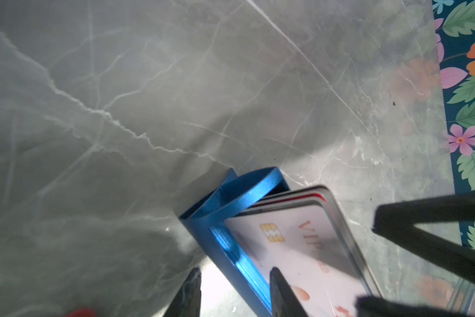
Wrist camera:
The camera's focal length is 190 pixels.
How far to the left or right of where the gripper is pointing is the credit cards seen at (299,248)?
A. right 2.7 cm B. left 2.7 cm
A
